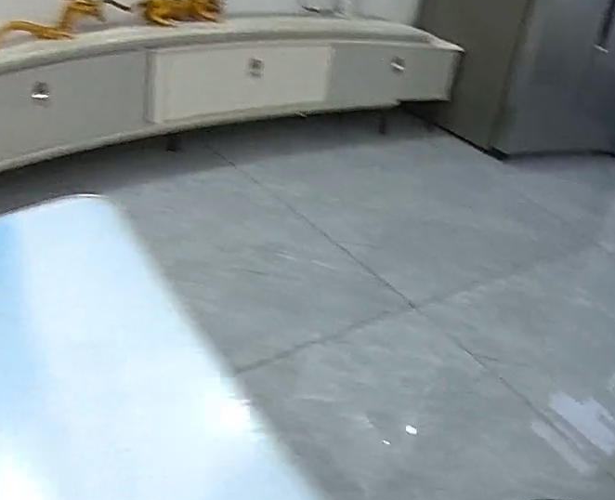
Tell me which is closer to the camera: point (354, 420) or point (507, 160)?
point (354, 420)

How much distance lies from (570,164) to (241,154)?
1.399 metres

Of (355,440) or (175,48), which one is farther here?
(175,48)

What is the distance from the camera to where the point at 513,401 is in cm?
98.3

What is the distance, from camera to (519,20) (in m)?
1.867

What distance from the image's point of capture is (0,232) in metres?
0.423

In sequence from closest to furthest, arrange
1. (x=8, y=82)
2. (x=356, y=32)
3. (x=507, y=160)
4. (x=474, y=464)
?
1. (x=474, y=464)
2. (x=8, y=82)
3. (x=356, y=32)
4. (x=507, y=160)

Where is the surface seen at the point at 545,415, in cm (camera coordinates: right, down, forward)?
(43.9, 29.5, 95.4)

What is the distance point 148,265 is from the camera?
1.294 ft

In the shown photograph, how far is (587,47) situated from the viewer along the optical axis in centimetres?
200.3

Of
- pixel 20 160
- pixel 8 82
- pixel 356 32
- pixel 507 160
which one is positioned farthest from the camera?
pixel 507 160

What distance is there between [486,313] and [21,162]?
4.109 feet

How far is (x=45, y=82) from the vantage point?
1.336m

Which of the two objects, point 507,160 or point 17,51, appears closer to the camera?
point 17,51

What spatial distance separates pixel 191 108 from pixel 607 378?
4.355ft

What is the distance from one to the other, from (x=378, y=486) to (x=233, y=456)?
0.598 m

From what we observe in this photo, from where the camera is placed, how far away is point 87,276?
0.379 metres

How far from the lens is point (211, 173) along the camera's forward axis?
167.2cm

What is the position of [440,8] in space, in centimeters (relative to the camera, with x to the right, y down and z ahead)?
(49.6, -101.6, 216.3)

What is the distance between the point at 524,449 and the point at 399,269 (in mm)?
556

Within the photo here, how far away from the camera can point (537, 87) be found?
198.9 centimetres

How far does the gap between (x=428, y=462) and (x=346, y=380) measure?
0.708 feet

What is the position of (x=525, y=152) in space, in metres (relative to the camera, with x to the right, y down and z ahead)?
(0.852, -0.423, 2.175)
